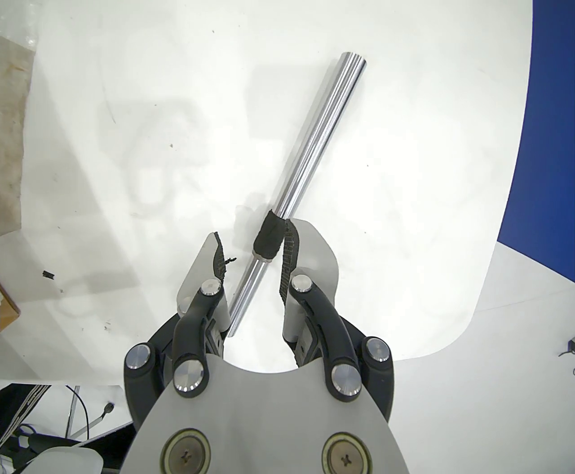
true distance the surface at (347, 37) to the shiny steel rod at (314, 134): 60 mm
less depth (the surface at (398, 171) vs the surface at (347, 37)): The surface at (347, 37)
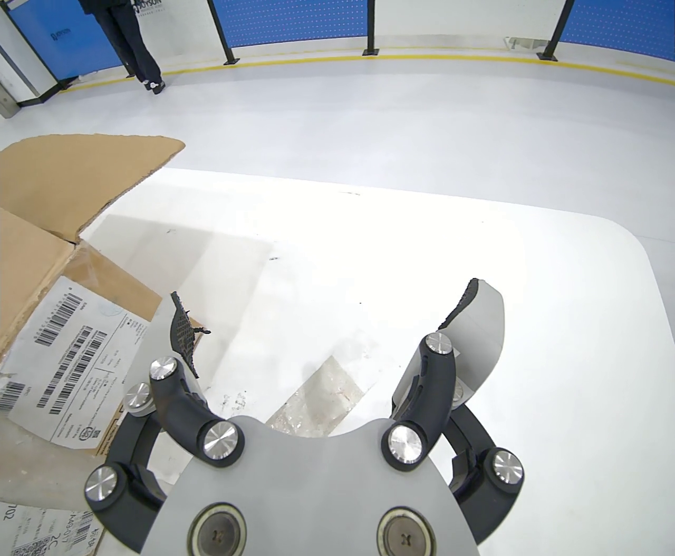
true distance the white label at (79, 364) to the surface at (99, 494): 145 mm
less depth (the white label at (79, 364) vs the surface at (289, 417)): The white label at (79, 364)
